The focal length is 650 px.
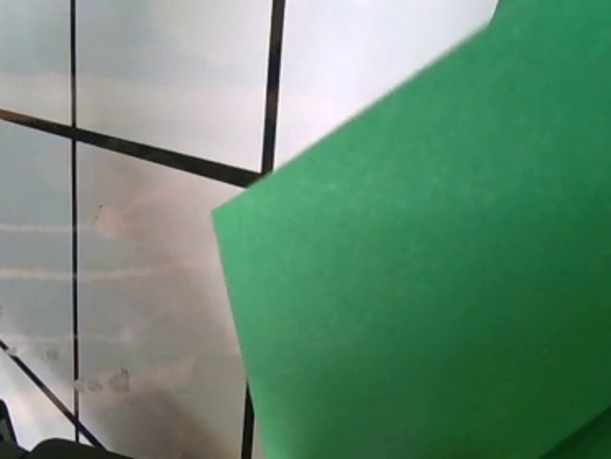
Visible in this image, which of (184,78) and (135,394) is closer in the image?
(184,78)

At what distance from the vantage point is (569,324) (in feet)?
0.22

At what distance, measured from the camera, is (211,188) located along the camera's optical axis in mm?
150

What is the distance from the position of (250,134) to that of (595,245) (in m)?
0.09

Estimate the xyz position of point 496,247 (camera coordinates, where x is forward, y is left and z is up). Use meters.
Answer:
(0.068, -0.020, -0.002)

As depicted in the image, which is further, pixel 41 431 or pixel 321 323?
pixel 41 431

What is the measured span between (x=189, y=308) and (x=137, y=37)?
70mm

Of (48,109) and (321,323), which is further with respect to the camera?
(48,109)

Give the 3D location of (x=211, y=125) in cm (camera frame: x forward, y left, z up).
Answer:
(14.8, 2.1, 2.3)

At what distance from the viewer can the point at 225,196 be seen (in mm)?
146

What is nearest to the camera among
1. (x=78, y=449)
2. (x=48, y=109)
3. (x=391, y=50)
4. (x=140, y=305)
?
(x=391, y=50)

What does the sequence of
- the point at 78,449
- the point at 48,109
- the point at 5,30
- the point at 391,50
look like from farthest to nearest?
the point at 5,30
the point at 48,109
the point at 78,449
the point at 391,50

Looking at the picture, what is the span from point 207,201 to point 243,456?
60mm

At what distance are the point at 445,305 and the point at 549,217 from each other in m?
0.01

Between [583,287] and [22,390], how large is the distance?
0.26m

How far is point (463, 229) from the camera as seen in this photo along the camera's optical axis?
6.9 cm

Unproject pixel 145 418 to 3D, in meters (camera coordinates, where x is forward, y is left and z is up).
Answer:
(0.185, 0.046, -0.055)

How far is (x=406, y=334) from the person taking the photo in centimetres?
7.7

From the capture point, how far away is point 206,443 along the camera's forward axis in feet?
0.52

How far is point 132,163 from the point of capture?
179mm

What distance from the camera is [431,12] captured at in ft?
0.33

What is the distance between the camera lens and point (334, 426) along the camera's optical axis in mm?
90

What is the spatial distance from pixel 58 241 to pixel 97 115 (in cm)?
5.5
